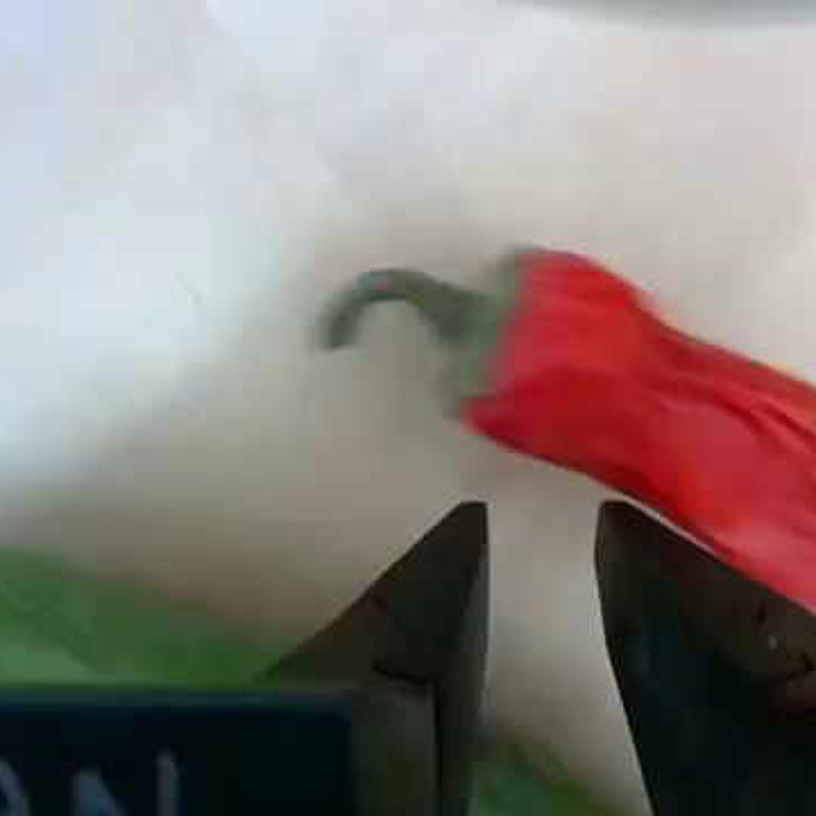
To push the long red pepper at <731, 454> off the farther of the photo's left and right edges, which side of it do I poke, right or left?
right

If the long red pepper at <731, 454> were pushed to the left in the image, would it end up nearer the photo's centre?
yes

